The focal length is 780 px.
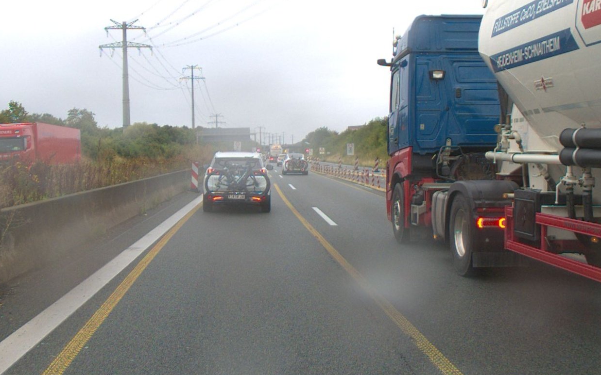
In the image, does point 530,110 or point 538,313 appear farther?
point 530,110

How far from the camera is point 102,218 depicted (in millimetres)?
14888

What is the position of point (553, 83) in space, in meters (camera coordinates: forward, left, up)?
(7.62, -2.41, 0.96)

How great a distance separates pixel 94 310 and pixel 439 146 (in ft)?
22.5

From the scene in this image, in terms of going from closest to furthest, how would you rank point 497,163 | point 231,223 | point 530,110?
point 530,110
point 497,163
point 231,223

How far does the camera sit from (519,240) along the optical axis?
30.1 feet

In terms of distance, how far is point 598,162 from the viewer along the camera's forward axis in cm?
670

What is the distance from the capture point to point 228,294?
343 inches

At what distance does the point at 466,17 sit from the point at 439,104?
4.81 ft

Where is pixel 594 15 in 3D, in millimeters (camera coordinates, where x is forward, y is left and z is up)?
(6544, -2409, 1350)

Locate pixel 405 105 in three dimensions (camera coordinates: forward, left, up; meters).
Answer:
(13.59, -1.81, 1.36)

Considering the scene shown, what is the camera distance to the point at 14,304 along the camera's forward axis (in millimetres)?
7846

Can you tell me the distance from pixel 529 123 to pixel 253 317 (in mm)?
3995

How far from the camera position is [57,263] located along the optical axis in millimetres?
10719

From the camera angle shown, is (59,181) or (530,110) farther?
(59,181)

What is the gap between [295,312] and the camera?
7.76 meters

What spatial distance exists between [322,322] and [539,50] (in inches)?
129

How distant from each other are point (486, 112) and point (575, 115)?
5.45m

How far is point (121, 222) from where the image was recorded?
53.8 feet

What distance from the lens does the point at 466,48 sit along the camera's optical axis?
12.9 metres

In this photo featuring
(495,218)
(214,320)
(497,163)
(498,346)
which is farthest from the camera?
(497,163)

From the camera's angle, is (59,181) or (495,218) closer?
(495,218)

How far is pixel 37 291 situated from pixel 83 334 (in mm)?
2230
